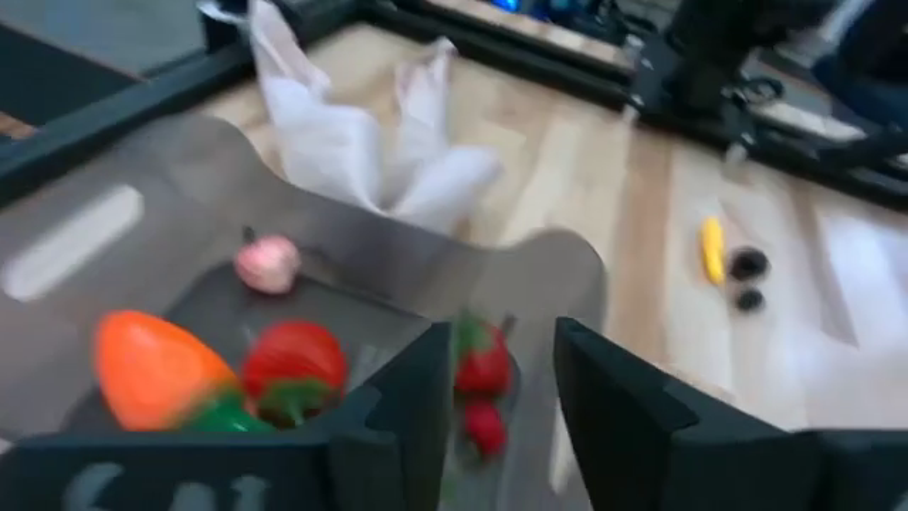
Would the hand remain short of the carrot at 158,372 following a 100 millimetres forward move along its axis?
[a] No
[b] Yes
[a] No
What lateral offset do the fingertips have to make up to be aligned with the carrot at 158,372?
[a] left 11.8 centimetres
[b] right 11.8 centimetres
[a] left 11.8 centimetres
